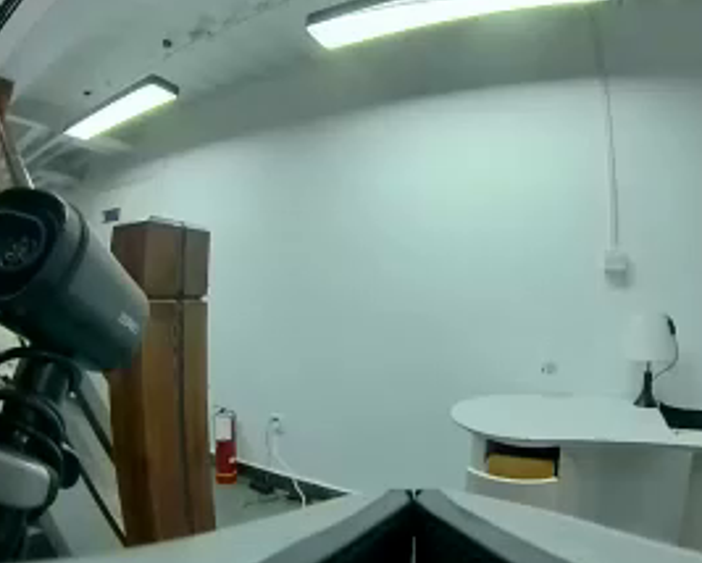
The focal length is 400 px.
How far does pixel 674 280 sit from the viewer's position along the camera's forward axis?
129.8 centimetres

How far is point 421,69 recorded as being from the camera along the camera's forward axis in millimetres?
1935

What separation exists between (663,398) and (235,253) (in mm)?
2438

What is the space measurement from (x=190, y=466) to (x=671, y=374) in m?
1.72

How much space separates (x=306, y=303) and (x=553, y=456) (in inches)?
58.29

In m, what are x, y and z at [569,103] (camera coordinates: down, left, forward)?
(-0.826, -0.961, 1.553)

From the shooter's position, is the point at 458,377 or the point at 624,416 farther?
the point at 458,377

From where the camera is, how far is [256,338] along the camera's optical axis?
2395 mm

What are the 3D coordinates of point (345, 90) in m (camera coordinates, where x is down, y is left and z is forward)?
(-1.080, 0.053, 2.167)

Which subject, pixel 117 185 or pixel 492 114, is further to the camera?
pixel 117 185

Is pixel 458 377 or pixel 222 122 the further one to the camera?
pixel 222 122

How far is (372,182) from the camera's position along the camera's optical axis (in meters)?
2.04

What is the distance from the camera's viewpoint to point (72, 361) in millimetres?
204

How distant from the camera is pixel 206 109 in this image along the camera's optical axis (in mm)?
2778

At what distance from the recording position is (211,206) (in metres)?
2.66

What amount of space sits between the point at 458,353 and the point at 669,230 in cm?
107.9

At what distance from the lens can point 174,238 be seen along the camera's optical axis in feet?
2.68
